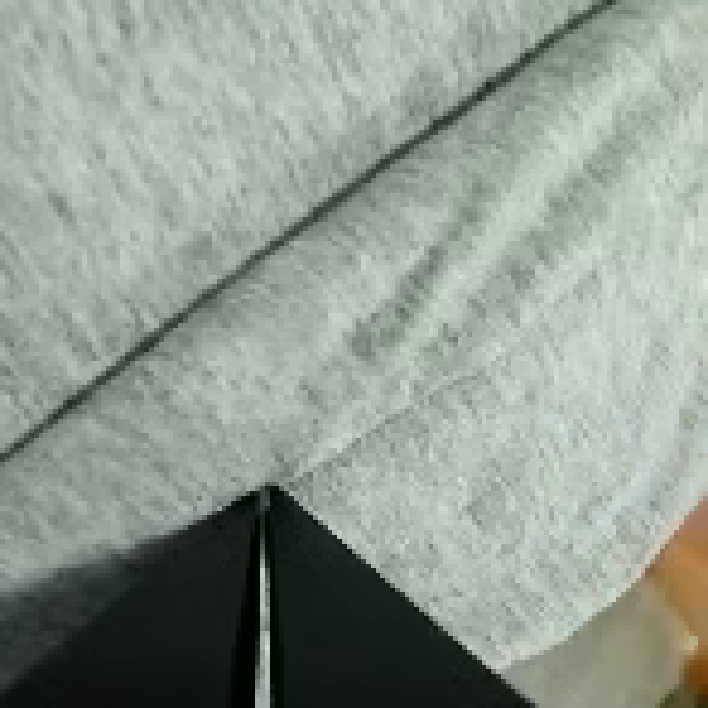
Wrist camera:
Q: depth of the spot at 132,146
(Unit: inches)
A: It's roughly 5 inches from the lens.
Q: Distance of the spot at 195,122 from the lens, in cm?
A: I'd estimate 12 centimeters.
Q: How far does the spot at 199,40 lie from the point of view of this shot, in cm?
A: Depth: 12 centimeters.
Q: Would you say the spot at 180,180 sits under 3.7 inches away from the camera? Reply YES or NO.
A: NO
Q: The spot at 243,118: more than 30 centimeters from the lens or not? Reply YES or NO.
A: NO
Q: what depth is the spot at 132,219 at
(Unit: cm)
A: The spot at 132,219 sits about 12 centimeters away.
